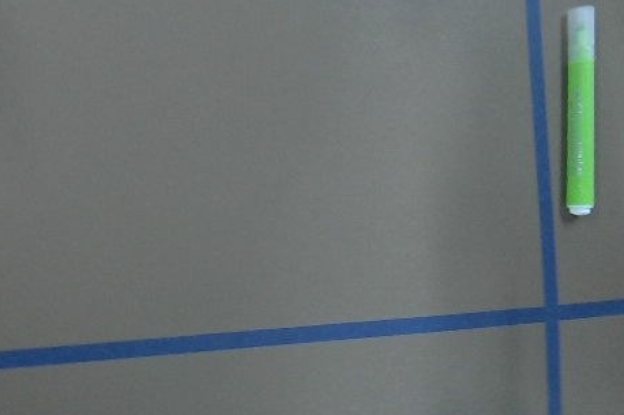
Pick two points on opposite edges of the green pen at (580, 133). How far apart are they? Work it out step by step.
Physical size ≈ 13.5 cm
Edges: (580, 7), (580, 215)
Size in pixels = 215 - 7 = 208 px
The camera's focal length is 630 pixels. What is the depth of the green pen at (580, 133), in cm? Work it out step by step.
Depth = focal length * physical size / size in pixels = 630 * 13.5 / 208 = 40.9 cm
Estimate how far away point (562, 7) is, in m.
0.414
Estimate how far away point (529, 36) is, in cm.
40.8
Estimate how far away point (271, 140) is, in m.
0.375
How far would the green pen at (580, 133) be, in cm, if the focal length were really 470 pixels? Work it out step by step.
Depth = focal length * physical size / size in pixels = 470 * 13.5 / 208 = 30.5 cm
